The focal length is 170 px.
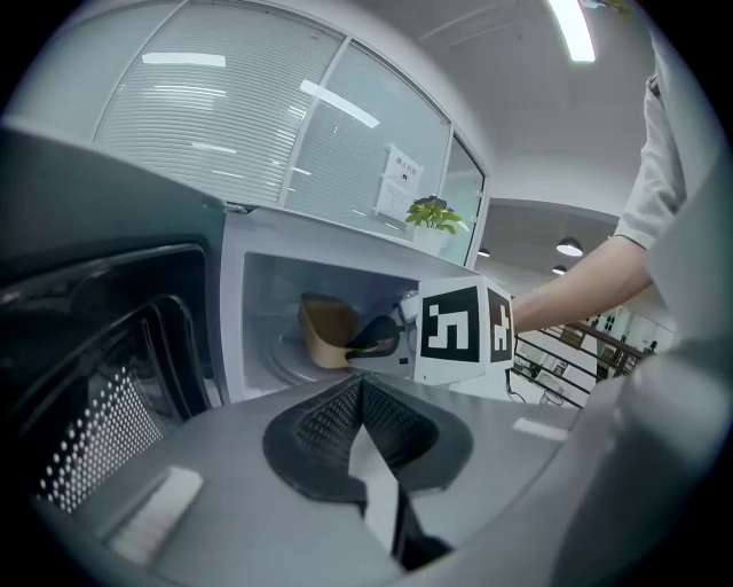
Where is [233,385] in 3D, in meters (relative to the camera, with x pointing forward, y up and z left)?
(0.119, -0.083, 0.113)

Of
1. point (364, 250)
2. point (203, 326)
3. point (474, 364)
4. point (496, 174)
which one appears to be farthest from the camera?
point (496, 174)

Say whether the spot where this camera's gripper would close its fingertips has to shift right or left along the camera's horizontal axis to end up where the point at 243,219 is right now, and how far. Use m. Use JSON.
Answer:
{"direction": "left", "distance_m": 0.083}

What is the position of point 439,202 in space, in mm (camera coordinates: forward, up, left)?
(335, 192, -165)

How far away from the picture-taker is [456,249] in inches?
70.48

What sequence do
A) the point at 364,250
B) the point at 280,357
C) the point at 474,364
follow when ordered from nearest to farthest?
the point at 474,364, the point at 364,250, the point at 280,357

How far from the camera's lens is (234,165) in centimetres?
53.7

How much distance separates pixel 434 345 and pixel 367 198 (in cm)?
99.3

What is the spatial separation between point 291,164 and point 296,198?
0.165 metres

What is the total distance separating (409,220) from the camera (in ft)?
1.227

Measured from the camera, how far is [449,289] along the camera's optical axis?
0.127m

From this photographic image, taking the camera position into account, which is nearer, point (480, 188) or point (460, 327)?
point (460, 327)

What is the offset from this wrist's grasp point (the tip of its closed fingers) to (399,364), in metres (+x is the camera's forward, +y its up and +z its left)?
(0.072, -0.028, -0.032)

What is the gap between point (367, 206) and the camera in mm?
952

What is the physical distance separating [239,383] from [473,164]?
98.58 inches

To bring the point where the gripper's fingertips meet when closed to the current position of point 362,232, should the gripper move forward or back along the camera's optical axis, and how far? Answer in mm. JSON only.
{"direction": "forward", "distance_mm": 21}

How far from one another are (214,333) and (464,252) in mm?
2305

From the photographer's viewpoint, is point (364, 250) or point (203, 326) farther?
point (364, 250)

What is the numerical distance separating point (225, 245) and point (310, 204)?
2.672ft

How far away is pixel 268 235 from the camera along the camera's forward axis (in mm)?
103

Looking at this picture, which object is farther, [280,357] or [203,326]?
[280,357]

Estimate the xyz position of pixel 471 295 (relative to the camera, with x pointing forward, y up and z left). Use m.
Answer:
(0.111, -0.003, -0.077)

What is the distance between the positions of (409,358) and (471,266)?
239.6 cm

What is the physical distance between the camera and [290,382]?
207 mm

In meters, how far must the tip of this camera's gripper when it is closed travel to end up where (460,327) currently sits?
0.067

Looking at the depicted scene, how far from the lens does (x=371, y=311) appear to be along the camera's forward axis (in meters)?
0.229

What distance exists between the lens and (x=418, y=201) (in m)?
0.345
